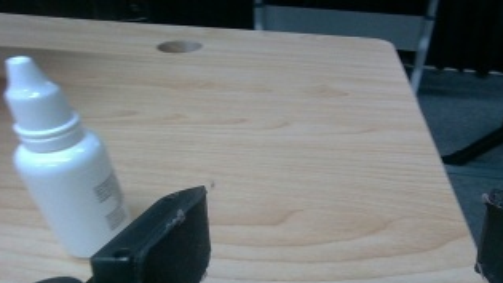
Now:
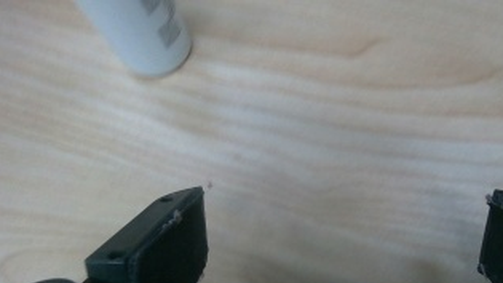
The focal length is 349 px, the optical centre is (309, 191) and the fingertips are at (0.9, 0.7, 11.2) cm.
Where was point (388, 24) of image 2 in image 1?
[299, 200]
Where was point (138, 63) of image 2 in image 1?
[81, 247]
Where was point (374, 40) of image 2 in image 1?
[291, 212]
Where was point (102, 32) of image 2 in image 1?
[51, 224]
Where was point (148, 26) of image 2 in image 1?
[98, 211]
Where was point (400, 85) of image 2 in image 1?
[316, 242]
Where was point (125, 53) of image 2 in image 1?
[70, 239]
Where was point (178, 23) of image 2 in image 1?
[124, 210]
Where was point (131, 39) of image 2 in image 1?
[80, 224]
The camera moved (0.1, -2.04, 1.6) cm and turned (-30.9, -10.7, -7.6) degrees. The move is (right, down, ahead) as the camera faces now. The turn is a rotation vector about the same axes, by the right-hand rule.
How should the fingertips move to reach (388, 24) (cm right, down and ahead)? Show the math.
In image 1: (299, 200)
Lens distortion: small
With the camera's turn undone = (299, 200) rotated by (30.9, 10.7, 7.6) degrees = (383, -4)
Parallax in y = -4 - 24 = -28 px
Pixels from centre = -4 - 191 = -195 px
Depth = (focal length * move down - pixels from centre * move ahead) / parallax = (349 * (-2.04) - (-195) * 1.6) / (-28) = (-711.96 - (-312)) / (-28) = -399.96 / (-28) = 14.3 cm
Right of the camera = (x - centre x) * depth / focal length = (388 - 309) * 14.3 / 349 = 3.2 cm
Down from the camera = (y - centre y) * depth / focal length = (24 - 191) * 14.3 / 349 = -6.8 cm
Offset = (right, down, depth) - fingertips = (3.2, -6.8, 14.3) - (0.9, 0.7, 11.2) = (2.3, -7.5, 3.1) cm
Would closing now pinch that exact spot? no
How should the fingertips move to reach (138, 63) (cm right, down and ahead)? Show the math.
In image 1: (81, 247)
Lens distortion: small
With the camera's turn undone = (81, 247) rotated by (30.9, 10.7, 7.6) degrees = (159, 28)
Parallax in y = 28 - 63 = -35 px
Pixels from centre = 28 - 191 = -163 px
Depth = (focal length * move down - pixels from centre * move ahead) / parallax = (349 * (-2.04) - (-163) * 1.6) / (-35) = (-711.96 - (-260.8)) / (-35) = -451.16 / (-35) = 12.9 cm
Right of the camera = (x - centre x) * depth / focal length = (138 - 309) * 12.9 / 349 = -6.3 cm
Down from the camera = (y - centre y) * depth / focal length = (63 - 191) * 12.9 / 349 = -4.7 cm
Offset = (right, down, depth) - fingertips = (-6.3, -4.7, 12.9) - (0.9, 0.7, 11.2) = (-7.2, -5.4, 1.7) cm
Would closing now pinch that exact spot? no
